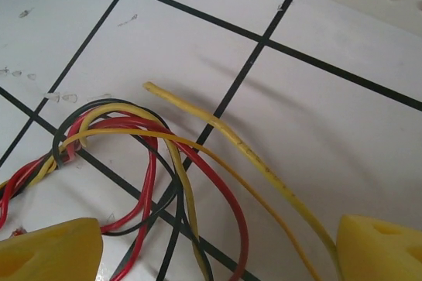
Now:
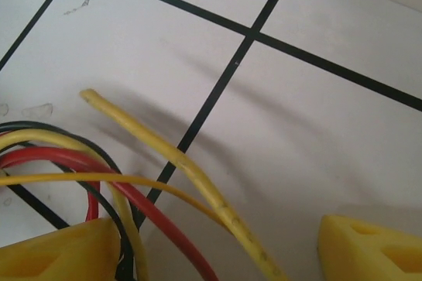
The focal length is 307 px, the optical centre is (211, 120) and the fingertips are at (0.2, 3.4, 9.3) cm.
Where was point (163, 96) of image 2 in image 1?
[198, 86]
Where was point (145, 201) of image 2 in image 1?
[192, 151]
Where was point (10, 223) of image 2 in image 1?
[82, 181]
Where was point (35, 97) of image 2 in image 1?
[97, 89]
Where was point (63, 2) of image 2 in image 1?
[116, 16]
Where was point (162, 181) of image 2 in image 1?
[199, 144]
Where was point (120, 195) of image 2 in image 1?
[174, 147]
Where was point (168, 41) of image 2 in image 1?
[199, 46]
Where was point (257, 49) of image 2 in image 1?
[267, 52]
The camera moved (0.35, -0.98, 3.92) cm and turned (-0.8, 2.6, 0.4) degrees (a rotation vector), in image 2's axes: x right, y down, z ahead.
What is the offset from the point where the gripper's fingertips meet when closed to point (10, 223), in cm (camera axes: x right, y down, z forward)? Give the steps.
Same point in image 1: (82, 181)
Lens distortion: small
Corrected for the turn = (82, 181) rotated by (0.8, -2.6, -0.4) degrees = (66, 179)
Parallax in x = 66 - 10 = 56 px
Pixels from centre = 66 - 211 = -145 px
Depth = (focal length * move right - pixels from centre * move ahead) / parallax = (307 * 0.35 - (-145) * 3.92) / 56 = (107.45 - (-568.4)) / 56 = 675.85 / 56 = 12.1 cm
Right of the camera: about -8.1 cm
Down from the camera: about 4.1 cm
From the fingertips = (right, down, depth) - fingertips = (-8.1, 4.1, 12.1) - (0.2, 3.4, 9.3) = (-8.3, 0.7, 2.8) cm
Between the fingers? no
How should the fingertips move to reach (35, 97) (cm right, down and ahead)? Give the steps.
Same point in image 1: (97, 89)
Lens distortion: small
Corrected for the turn = (97, 89) rotated by (0.8, -2.6, -0.4) degrees = (80, 85)
Parallax in x = 80 - 35 = 45 px
Pixels from centre = 80 - 211 = -131 px
Depth = (focal length * move right - pixels from centre * move ahead) / parallax = (307 * 0.35 - (-131) * 3.92) / 45 = (107.45 - (-513.52)) / 45 = 620.97 / 45 = 13.8 cm
Right of the camera = (x - centre x) * depth / focal length = (35 - 211) * 13.8 / 307 = -7.9 cm
Down from the camera = (y - centre y) * depth / focal length = (97 - 120) * 13.8 / 307 = -1.0 cm
From the fingertips = (right, down, depth) - fingertips = (-7.9, -1.0, 13.8) - (0.2, 3.4, 9.3) = (-8.1, -4.4, 4.5) cm
Between the fingers? no
